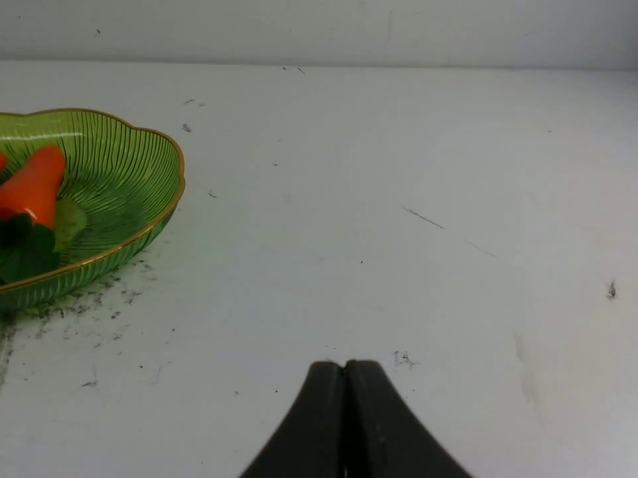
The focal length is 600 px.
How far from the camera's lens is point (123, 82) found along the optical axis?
65.6 centimetres

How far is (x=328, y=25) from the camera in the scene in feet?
2.298

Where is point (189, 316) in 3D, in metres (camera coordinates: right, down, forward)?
(-0.077, 0.046, 0.359)

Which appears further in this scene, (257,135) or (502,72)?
(502,72)

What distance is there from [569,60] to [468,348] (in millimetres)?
533

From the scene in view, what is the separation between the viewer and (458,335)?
13.89 inches

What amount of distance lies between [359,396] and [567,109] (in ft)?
2.015

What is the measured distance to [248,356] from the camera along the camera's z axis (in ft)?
1.091

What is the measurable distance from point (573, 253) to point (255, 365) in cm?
24.2

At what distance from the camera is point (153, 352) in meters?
0.334

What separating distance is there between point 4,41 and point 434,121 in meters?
0.488

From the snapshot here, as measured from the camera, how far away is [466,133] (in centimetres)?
58.1

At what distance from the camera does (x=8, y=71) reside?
0.671m

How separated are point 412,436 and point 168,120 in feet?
1.773

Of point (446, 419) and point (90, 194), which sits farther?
point (90, 194)

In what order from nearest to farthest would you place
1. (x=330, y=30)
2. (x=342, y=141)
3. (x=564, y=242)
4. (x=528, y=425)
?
(x=528, y=425)
(x=564, y=242)
(x=342, y=141)
(x=330, y=30)

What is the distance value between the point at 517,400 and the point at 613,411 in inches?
1.91

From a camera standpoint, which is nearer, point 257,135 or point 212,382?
point 212,382

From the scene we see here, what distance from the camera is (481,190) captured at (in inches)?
19.44

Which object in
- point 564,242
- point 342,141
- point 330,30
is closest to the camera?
point 564,242

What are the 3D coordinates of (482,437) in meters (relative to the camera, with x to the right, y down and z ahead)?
(0.080, 0.097, 0.294)

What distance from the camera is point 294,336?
13.66 inches

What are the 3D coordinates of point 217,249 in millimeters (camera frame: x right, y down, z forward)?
(-70, 8, 414)
